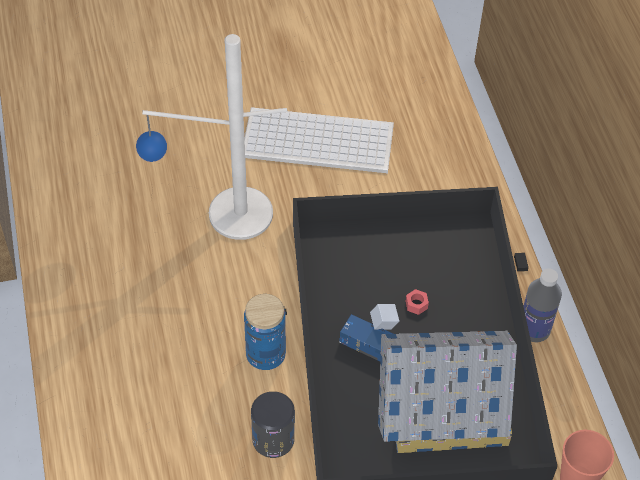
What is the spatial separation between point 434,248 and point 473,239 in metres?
0.081

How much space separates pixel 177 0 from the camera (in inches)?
114.59

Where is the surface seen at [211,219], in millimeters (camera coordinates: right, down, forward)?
(-213, -40, 2530)

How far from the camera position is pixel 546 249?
3.310 m

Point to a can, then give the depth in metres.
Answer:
[273, 424], 2.157 metres

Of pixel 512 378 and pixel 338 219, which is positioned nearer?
pixel 512 378

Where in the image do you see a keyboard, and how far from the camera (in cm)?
(319,140), 265.1 cm

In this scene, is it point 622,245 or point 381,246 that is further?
point 622,245

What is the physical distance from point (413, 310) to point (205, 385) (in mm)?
413

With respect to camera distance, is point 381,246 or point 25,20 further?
point 25,20

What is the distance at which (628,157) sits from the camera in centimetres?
272.3

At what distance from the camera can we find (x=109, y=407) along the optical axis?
229.5 centimetres

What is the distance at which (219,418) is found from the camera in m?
2.286

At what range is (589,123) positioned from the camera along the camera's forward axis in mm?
2908

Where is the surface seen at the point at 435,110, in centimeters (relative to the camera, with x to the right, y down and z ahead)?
(24.4, -27.4, 272.9)

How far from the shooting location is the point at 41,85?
2.749 meters

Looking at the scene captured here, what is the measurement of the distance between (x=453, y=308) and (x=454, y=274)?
0.078m

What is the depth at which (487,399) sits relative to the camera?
2.153m

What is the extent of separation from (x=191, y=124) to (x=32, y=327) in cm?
56.9
